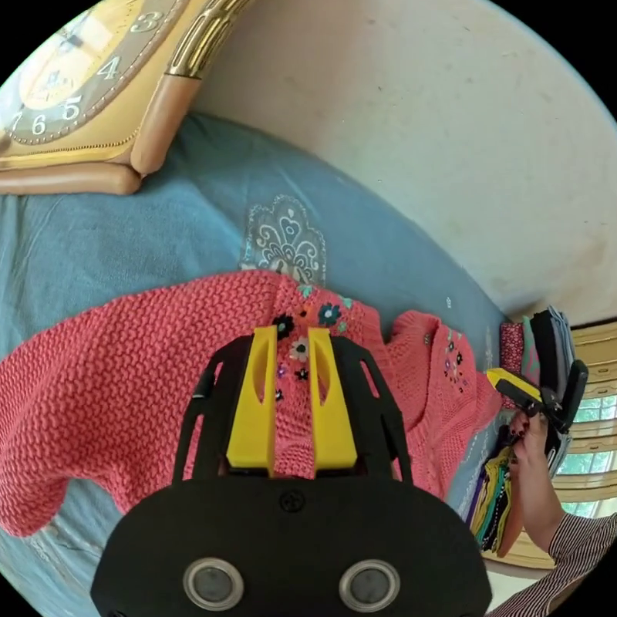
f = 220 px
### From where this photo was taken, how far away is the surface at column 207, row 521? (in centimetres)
3.2 centimetres

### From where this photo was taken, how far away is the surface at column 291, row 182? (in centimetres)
28.3 centimetres

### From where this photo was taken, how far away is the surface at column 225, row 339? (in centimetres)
17.4 centimetres

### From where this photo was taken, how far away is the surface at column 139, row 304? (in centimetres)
15.0 centimetres

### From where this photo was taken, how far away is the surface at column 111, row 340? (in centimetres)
12.8 centimetres

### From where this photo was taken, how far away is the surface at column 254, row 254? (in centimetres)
22.6 centimetres

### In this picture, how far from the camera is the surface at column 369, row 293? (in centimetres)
30.4 centimetres

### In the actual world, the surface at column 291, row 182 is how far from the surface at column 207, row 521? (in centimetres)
34.0 centimetres

